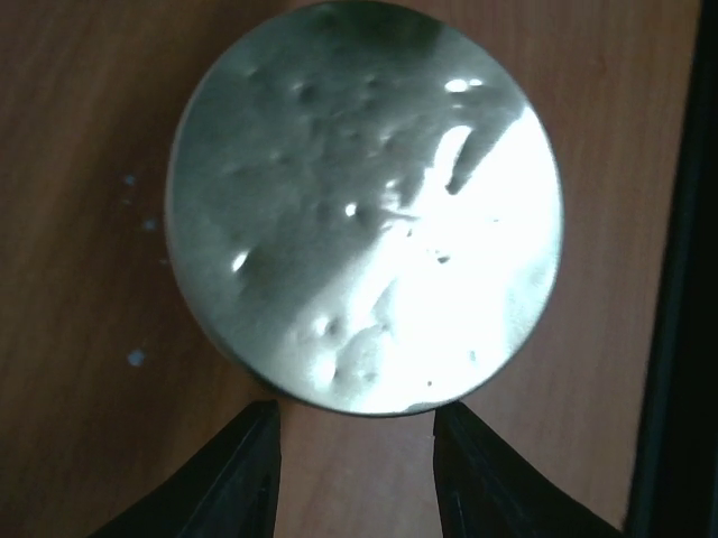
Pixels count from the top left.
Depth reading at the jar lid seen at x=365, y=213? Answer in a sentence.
Its depth is about 0.080 meters.
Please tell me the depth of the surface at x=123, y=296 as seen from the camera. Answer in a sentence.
It's roughly 0.133 meters from the lens.
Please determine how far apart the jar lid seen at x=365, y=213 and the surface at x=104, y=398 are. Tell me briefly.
Roughly 0.102 meters.
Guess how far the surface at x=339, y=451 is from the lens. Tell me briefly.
Approximately 0.144 meters.
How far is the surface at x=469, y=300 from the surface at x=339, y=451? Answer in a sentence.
I'd say 0.085 meters.
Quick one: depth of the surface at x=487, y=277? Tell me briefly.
0.085 meters.
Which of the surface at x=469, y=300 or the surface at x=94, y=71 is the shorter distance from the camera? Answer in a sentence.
The surface at x=469, y=300 is nearer the lens.
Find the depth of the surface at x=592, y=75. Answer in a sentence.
The camera is 0.191 meters from the surface at x=592, y=75.
